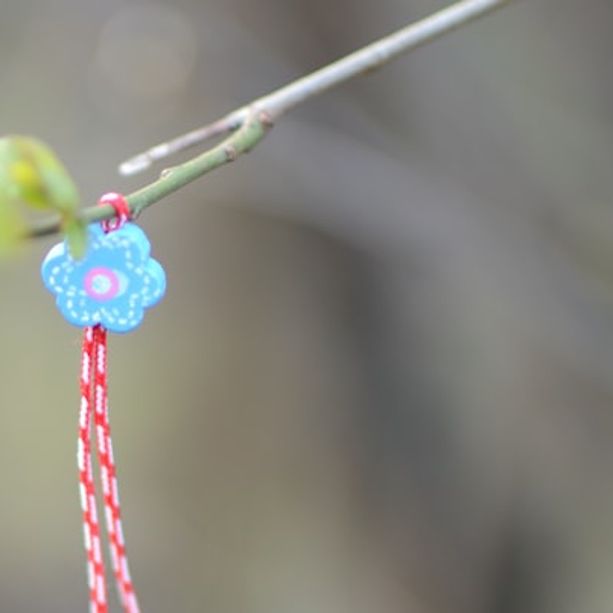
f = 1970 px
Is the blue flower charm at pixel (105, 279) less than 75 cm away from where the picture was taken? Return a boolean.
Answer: true
